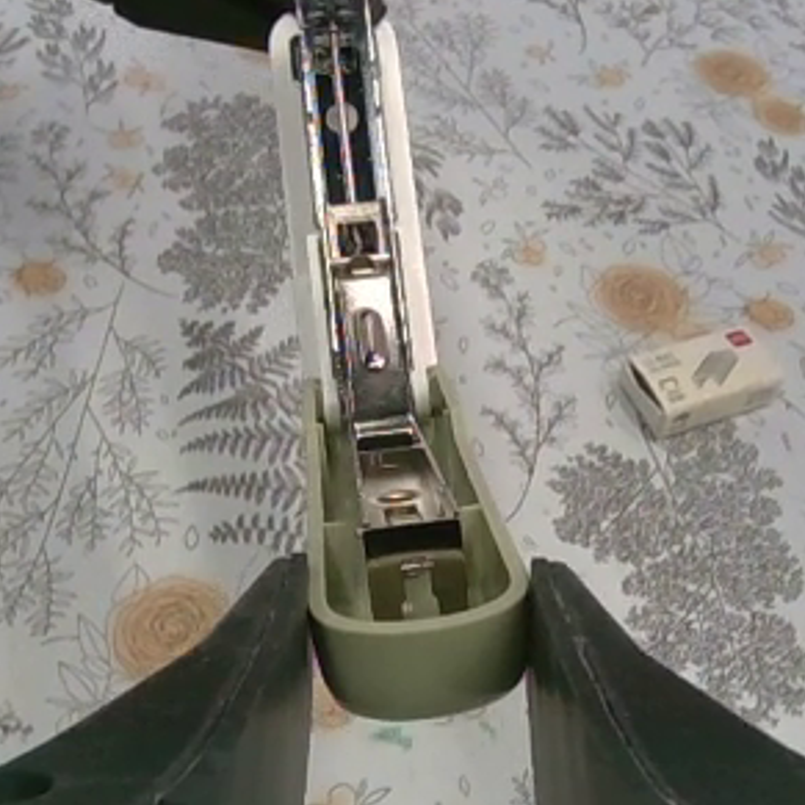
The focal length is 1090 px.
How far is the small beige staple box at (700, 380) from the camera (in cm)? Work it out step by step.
True size ~ 6.0 cm
Opposite edges: (629, 400), (776, 360)
Size in pixels = sqrt((776 - 629)**2 + (400 - 360)**2) = 152 px
Depth = focal length * true size / size in pixels = 1090 * 6.0 / 152 = 43.0 cm
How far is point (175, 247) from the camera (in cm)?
45.9
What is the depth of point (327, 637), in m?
0.132
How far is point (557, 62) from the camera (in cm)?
56.1
